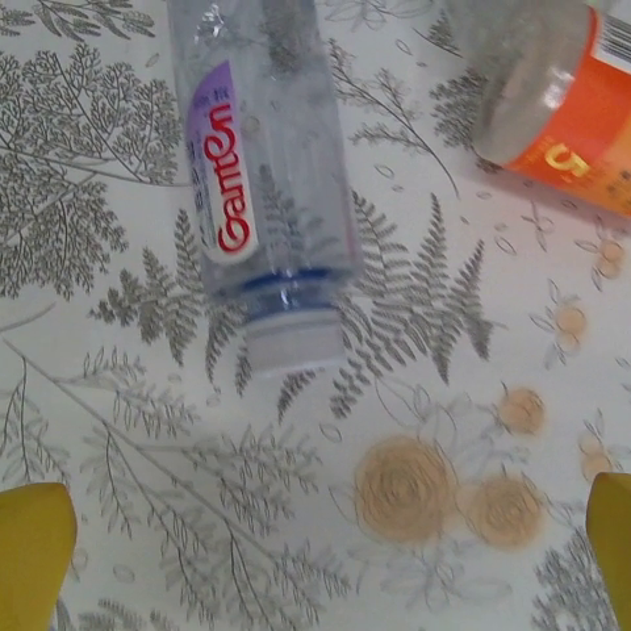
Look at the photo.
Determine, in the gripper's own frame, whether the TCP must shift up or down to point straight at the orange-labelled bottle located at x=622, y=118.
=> It's up.
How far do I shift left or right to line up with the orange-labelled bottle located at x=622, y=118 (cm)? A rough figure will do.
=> Looks like 10 cm right.
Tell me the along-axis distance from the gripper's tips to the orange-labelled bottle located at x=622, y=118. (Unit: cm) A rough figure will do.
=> Approx. 11 cm.
